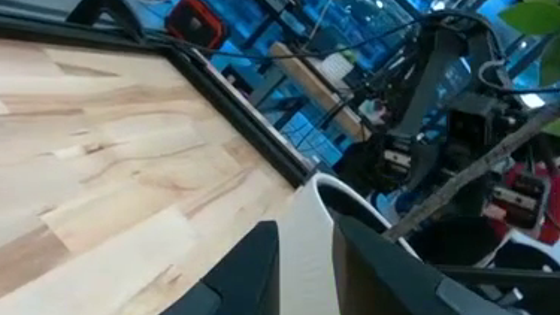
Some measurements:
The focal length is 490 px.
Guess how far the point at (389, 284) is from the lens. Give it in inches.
In this image, the depth of the point at (389, 284) is roughly 2.9 in.
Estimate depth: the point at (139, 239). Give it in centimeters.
The point at (139, 239) has a depth from the camera of 38.1 cm.
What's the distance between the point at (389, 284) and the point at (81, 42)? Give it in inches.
The 3D distance between the point at (389, 284) and the point at (81, 42) comes to 22.7 in.
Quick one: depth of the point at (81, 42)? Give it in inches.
From the viewpoint of this photo, the point at (81, 42) is 22.3 in away.
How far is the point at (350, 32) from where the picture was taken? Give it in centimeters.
The distance between the lens and the point at (350, 32) is 370.4 cm.
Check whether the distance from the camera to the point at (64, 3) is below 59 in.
Nope.
